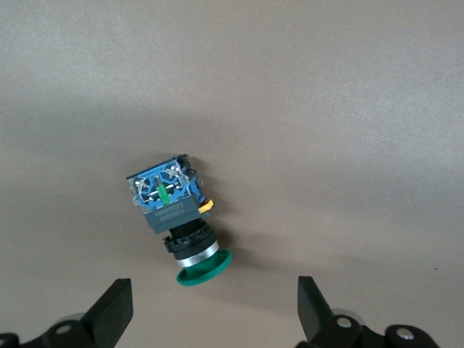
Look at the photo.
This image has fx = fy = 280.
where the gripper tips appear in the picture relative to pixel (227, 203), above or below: below
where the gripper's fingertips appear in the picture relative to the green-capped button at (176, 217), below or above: below
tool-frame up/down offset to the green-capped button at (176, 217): up 37 millimeters
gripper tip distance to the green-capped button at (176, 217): 45 millimeters
